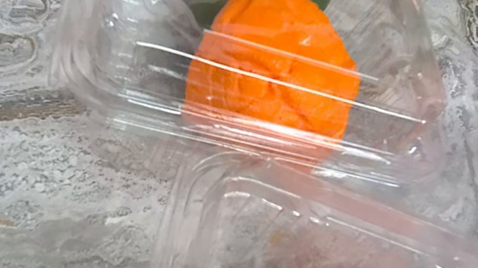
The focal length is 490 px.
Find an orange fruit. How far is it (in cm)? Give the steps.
Pixel: (273, 70)
Edge pixels: (199, 47), (360, 79)
Apparent span = sqrt((360 - 199)^2 + (79 - 47)^2) = 164 px
Real span ≈ 6.3 cm
Distance from the camera = focal length * real span / apparent span = 490 * 6.3 / 164 = 18.8 cm
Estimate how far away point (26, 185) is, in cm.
17.5
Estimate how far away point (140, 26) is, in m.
0.228
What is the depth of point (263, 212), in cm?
20.6
